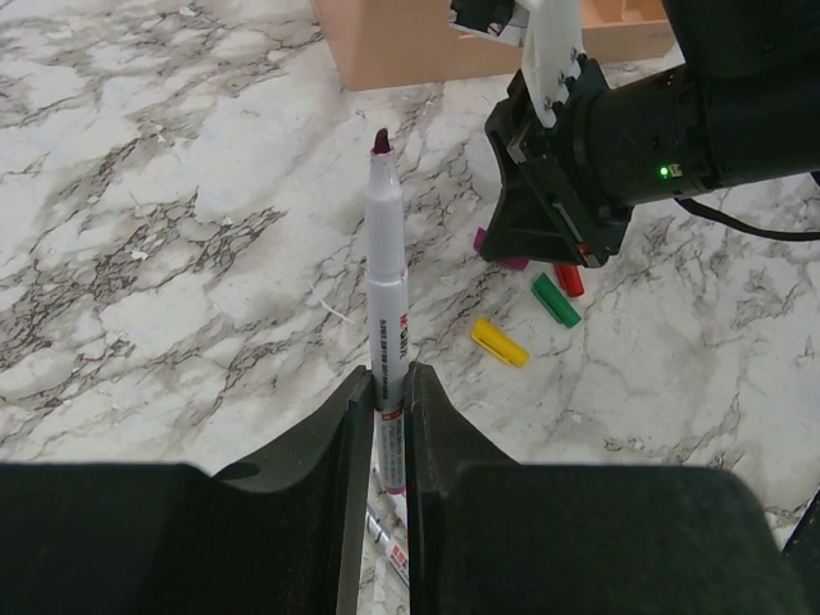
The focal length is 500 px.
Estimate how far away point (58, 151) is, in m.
0.310
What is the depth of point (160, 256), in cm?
30.1
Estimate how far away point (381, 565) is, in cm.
26.7
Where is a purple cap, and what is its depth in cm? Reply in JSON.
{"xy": [514, 263], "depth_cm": 35.0}
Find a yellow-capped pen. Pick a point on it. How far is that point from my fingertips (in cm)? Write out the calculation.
Where the fingertips would meet: at (390, 376), depth ≈ 14.9 cm
Yellow-capped pen: at (488, 336), depth ≈ 32.1 cm
Forward = object depth - fingertip depth = 32.1 - 14.9 = 17.2 cm
Right of the fingertips ≈ 5.4 cm
Down from the fingertips ≈ -0.4 cm
Total distance = √(forward² + right² + down²) = √(17.2² + 5.4² + (-0.4)²) = 18.0 cm
